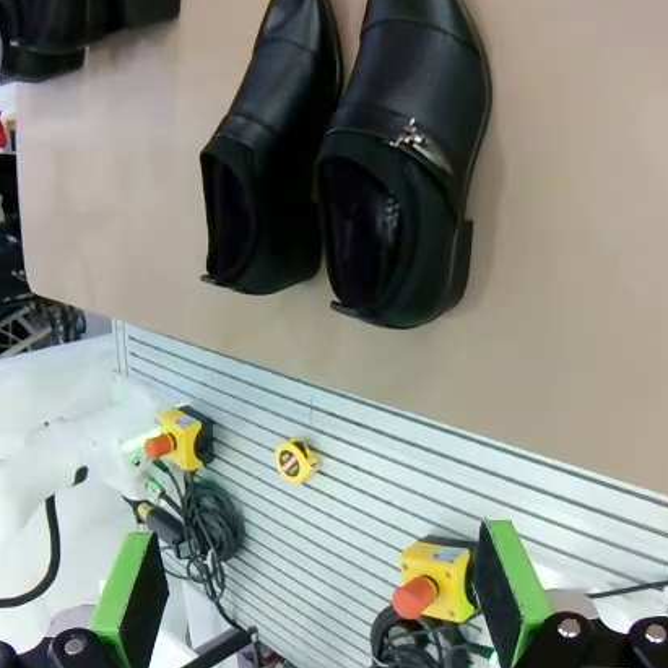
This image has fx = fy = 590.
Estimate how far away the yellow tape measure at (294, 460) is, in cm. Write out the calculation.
Real size ~ 6.2 cm
Opposite edges: (280, 446), (311, 477)
Size in pixels = sqrt((311 - 280)**2 + (477 - 446)**2) = 44 px
Distance from the camera = focal length * real size / size in pixels = 590 * 6.2 / 44 = 83.1 cm
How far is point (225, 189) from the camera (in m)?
0.44
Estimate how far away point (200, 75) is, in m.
0.55
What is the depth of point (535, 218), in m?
0.37
